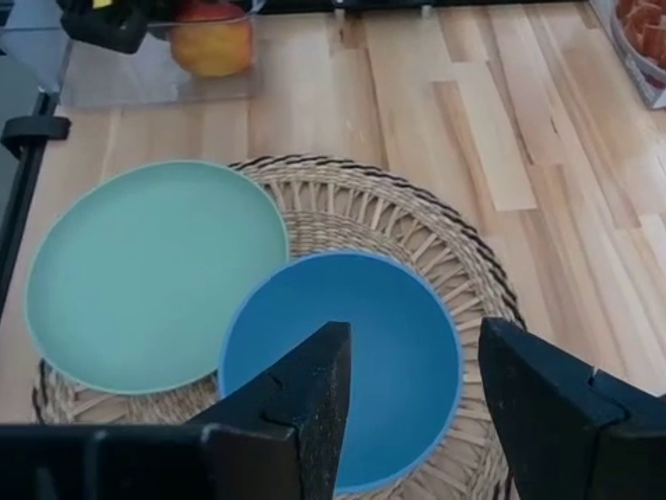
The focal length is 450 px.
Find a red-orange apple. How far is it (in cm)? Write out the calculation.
Position in the image: (210, 39)
Endpoints: (169, 38), (253, 38)
Span in pixels = 253 - 169 = 84 px
Real span ≈ 7.8 cm
Distance from the camera = focal length · real span / span in pixels = 450 · 7.8 / 84 = 41.8 cm
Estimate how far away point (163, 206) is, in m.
0.388
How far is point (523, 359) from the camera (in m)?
0.083
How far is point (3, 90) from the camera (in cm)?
46.3
